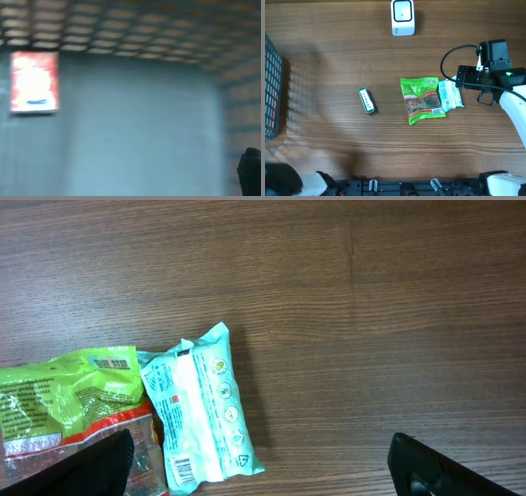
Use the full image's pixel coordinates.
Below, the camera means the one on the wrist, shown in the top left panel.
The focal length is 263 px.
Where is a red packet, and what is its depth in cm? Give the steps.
Pixel: (34, 81)
Endpoints: (34, 52), (34, 113)
Size in the image = 113 - 52 = 61 px
Actual size ~ 7.4 cm
Distance from the camera = focal length * actual size / size in the image = 263 * 7.4 / 61 = 31.9 cm
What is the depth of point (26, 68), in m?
0.313
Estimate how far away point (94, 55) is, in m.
0.355
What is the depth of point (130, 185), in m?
0.336
